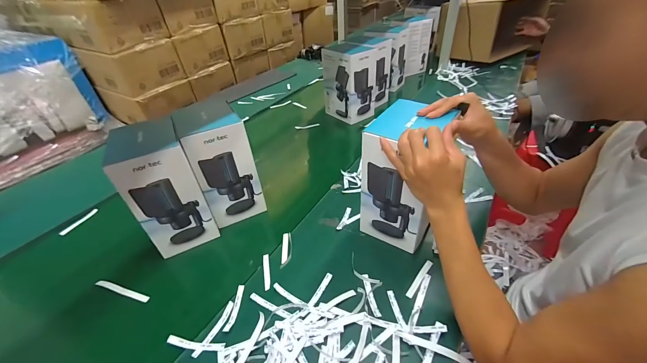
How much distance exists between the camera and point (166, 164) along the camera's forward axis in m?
0.47

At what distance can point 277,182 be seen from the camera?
6.640 ft

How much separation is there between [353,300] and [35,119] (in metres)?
1.54

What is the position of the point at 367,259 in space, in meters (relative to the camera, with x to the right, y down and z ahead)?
(0.082, 0.147, 0.522)

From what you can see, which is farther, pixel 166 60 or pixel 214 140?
pixel 166 60

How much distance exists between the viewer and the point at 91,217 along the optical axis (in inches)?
27.06

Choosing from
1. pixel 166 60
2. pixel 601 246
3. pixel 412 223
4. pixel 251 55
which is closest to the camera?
pixel 601 246

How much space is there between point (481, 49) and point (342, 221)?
1228 millimetres

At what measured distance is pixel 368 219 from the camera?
1.804 ft

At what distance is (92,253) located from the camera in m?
0.68

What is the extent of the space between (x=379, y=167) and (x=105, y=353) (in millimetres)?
820

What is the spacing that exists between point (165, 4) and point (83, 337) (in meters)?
1.19

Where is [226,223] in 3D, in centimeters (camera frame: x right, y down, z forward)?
(-21.7, 9.4, 62.1)

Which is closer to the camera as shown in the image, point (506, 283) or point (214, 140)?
point (214, 140)

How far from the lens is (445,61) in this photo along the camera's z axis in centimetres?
131.1

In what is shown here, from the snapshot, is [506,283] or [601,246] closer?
[601,246]

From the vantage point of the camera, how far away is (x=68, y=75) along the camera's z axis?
122.7 cm

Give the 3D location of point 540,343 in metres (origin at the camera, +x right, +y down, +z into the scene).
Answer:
(0.248, 0.184, 0.316)

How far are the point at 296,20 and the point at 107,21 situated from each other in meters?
1.35

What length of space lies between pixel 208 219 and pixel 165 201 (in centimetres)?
9.6

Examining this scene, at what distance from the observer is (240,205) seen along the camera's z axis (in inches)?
24.40

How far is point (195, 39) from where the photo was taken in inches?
49.69

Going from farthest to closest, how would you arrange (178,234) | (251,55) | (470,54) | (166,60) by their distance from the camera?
1. (251,55)
2. (470,54)
3. (166,60)
4. (178,234)
